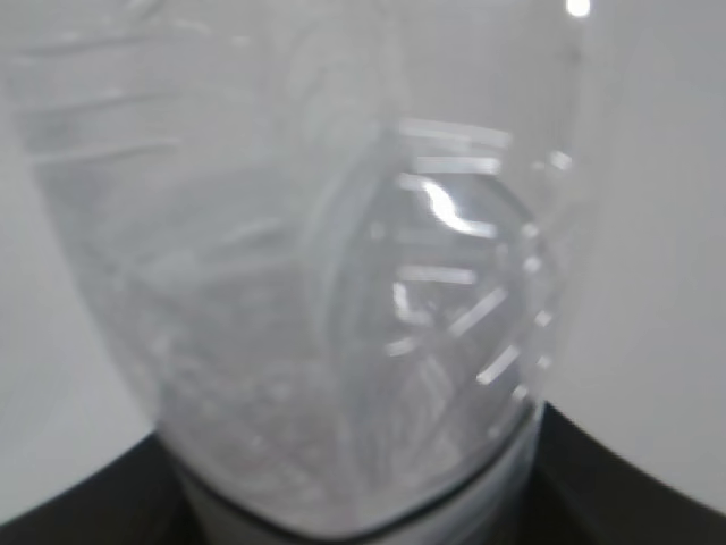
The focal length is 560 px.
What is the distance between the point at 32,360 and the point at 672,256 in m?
0.338

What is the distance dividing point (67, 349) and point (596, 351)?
0.282 meters

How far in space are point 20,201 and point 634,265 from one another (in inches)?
12.55

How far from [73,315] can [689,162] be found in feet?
1.182

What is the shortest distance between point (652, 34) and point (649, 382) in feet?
0.710

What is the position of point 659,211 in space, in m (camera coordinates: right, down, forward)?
(0.159, -0.022, 0.303)

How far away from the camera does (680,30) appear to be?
35.2 centimetres

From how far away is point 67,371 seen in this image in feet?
1.029

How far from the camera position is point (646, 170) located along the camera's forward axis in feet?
1.019

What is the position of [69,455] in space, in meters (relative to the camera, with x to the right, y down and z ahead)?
(-0.163, 0.112, 0.309)

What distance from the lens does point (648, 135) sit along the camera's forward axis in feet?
1.050

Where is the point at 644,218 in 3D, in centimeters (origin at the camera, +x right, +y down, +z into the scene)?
(14.9, -1.8, 29.8)

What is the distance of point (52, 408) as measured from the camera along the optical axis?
303 mm

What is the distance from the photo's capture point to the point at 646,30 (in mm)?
349

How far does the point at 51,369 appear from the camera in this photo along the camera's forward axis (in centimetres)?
30.4

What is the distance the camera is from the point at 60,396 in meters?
0.309

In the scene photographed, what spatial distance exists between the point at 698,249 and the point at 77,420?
13.81 inches

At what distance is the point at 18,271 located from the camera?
0.287 m
